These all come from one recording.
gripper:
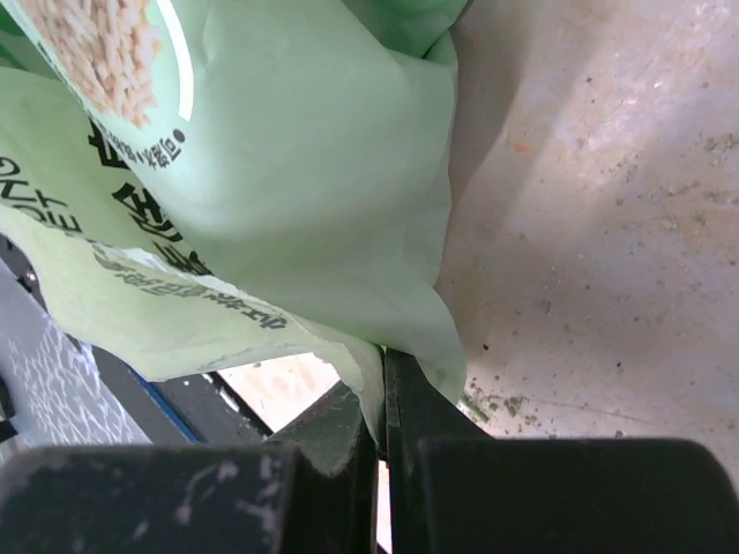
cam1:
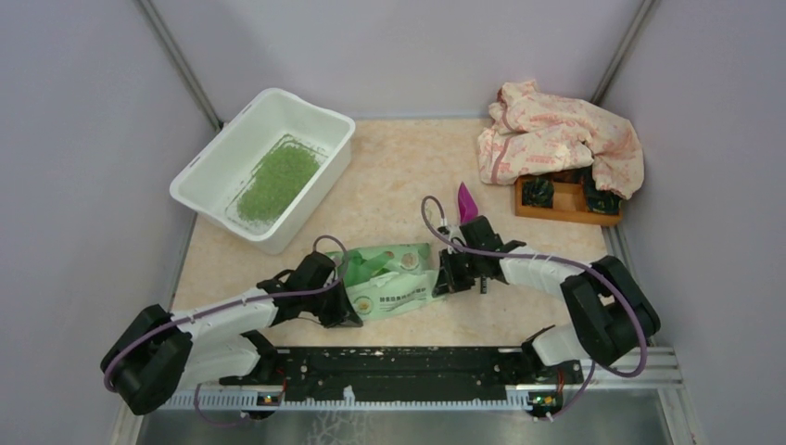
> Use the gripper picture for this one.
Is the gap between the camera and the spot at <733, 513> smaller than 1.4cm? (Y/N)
N
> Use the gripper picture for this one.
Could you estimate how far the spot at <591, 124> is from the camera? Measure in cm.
I'd say 10.2cm.
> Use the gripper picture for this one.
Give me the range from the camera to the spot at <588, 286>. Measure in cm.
It's roughly 11.5cm from the lens.
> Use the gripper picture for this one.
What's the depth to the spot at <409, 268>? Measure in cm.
12.6cm from the camera.
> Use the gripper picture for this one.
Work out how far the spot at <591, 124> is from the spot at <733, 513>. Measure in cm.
Roughly 8.9cm in a straight line.
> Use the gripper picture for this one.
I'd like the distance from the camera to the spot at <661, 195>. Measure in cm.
That's 9.8cm.
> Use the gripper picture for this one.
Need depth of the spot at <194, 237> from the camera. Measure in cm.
Somewhere near 10.7cm.
